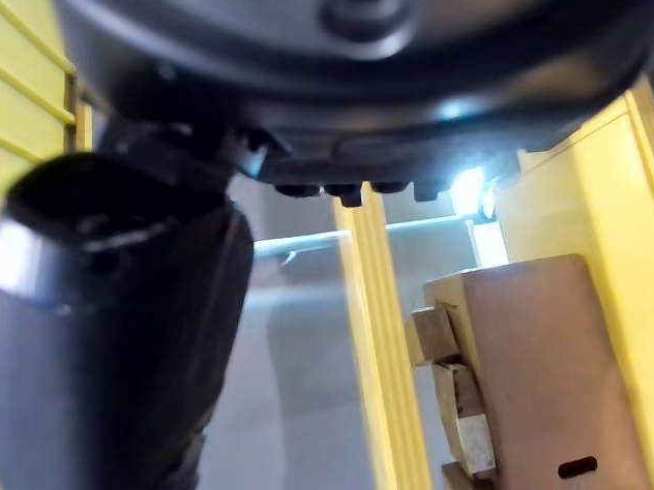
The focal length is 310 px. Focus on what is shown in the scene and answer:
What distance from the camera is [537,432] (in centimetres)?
53.3

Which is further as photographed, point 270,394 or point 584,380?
point 270,394

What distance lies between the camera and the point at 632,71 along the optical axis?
0.05 meters

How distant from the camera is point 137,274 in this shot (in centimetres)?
4.7

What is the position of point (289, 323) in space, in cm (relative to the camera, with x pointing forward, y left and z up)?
(112.3, 13.7, -28.5)

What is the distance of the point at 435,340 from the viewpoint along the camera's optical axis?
60.1cm

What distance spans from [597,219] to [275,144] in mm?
761

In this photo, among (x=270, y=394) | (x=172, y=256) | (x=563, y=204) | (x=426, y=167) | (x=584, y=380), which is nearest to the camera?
(x=172, y=256)

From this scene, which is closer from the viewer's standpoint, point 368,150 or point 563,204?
point 368,150

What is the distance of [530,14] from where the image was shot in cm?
4.3

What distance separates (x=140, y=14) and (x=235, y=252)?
0.136 ft

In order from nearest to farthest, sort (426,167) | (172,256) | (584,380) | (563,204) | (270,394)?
(172,256)
(426,167)
(584,380)
(563,204)
(270,394)

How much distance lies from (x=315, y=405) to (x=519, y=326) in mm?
773

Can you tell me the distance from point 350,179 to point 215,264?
0.04 meters

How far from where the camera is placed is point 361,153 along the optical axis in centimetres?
6.5

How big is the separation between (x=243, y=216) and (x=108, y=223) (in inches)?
1.05

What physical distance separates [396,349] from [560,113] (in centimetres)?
35.9

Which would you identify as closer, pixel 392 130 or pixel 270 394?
pixel 392 130

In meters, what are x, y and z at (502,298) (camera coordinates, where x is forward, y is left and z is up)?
(0.572, -0.326, -0.100)

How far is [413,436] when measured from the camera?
361 millimetres

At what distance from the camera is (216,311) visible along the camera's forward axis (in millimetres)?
65

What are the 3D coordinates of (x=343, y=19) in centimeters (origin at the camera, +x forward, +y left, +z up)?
(4.2, -0.2, 3.0)

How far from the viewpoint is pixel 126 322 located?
47 millimetres
